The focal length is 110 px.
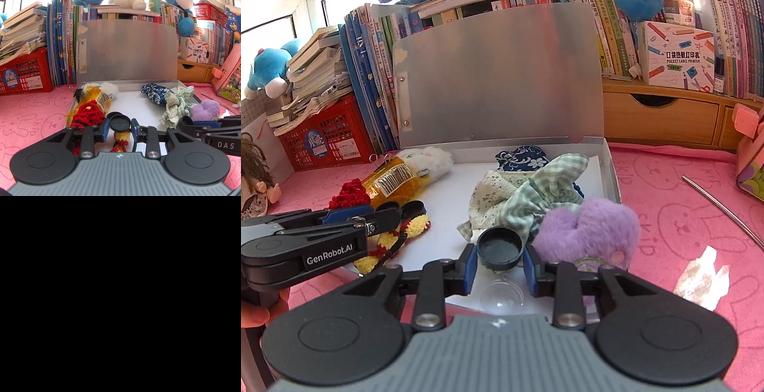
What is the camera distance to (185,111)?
7.26 inches

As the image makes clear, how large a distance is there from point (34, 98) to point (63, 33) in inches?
8.38

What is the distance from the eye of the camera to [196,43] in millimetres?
336

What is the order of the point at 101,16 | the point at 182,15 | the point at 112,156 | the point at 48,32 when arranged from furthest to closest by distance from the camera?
the point at 182,15
the point at 101,16
the point at 48,32
the point at 112,156

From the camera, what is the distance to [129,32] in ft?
0.971

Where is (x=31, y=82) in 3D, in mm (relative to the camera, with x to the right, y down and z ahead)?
(-295, -41, 286)

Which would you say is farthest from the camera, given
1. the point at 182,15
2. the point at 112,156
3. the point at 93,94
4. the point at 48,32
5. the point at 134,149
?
the point at 182,15

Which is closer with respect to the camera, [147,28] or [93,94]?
[93,94]

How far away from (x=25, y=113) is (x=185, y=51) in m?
0.569

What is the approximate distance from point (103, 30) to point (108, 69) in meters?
0.117

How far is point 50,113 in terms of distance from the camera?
0.745 feet

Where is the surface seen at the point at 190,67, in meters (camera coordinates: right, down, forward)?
(0.281, -0.113, 0.383)

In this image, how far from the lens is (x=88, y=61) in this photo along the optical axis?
0.298 m

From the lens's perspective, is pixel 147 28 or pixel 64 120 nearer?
pixel 64 120

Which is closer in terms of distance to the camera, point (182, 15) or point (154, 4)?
point (154, 4)

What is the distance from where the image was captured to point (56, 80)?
324mm

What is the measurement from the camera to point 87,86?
10.05 inches

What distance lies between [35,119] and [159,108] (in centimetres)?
29.6

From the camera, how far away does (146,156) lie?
0.058 meters

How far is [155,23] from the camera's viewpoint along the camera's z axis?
0.960 feet

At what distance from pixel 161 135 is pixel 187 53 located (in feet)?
1.289

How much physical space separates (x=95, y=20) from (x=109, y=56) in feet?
0.398

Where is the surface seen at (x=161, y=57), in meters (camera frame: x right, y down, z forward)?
(0.126, -0.118, 0.322)
